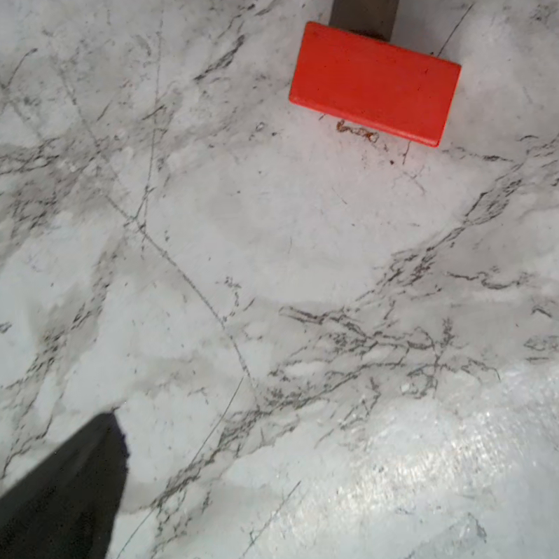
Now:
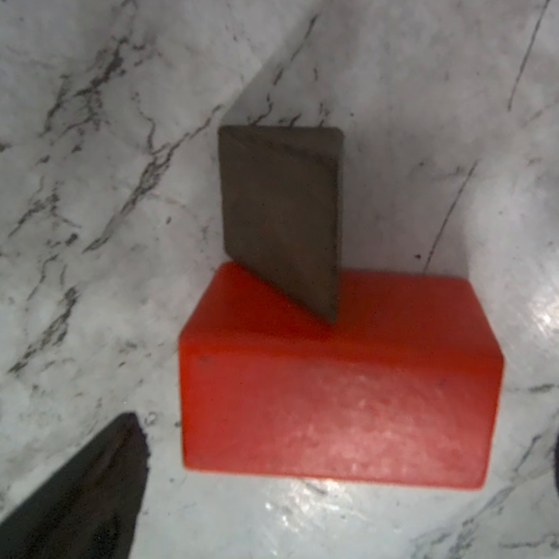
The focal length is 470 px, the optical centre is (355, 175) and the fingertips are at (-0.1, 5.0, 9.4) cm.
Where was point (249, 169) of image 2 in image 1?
out of view
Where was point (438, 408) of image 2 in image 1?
[421, 90]
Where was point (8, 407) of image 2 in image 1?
[185, 101]
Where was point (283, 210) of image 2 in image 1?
out of view
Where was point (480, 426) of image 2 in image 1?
[443, 102]
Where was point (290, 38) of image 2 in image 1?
out of view
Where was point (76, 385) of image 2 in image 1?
[226, 95]
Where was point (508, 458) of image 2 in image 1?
[463, 205]
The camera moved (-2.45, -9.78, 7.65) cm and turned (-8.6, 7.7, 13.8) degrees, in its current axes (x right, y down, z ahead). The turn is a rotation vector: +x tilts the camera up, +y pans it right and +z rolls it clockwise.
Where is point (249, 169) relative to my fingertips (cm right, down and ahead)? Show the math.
Same point in image 1: out of view, so can't triangulate
Depth ≈ 9.7 cm
Right of the camera = (x − centre x) × depth ÷ focal length = (249 − 355) × 9.7 ÷ 470 = -2.2 cm
Down from the camera = (y − centre y) × depth ÷ focal length = (169 − 175) × 9.7 ÷ 470 = -0.1 cm
From the fingertips = (right, down, depth) − fingertips = (-2.2, -0.1, 9.7) − (-0.1, 5.0, 9.4) = (-2.1, -5.1, 0.3) cm
If I closed now, would that point be between the fingertips? no
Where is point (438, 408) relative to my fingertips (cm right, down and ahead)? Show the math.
Same point in image 1: (421, 90)
Lens distortion: small
With the camera's turn undone = (421, 90) rotated by (8.6, -7.7, -13.8) degrees = (328, 10)
Shift in y = 10 − 408 = -398 px
Pixels from centre = 10 − 175 = -165 px
Depth = (focal length × move down − pixels from centre × move ahead) ÷ shift = (470 × (-9.78) − (-165) × 7.65) ÷ (-398) = (-4596.6 − (-1262.25)) ÷ (-398) = -3334.35 ÷ (-398) = 8.4 cm
Right of the camera ≈ 1.5 cm
Down from the camera ≈ 3.9 cm
From the fingertips = (right, down, depth) − fingertips = (1.5, 3.9, 8.4) − (-0.1, 5.0, 9.4) = (1.6, -1.1, -1.0) cm
If I closed now, would that point be between the fingertips? maybe
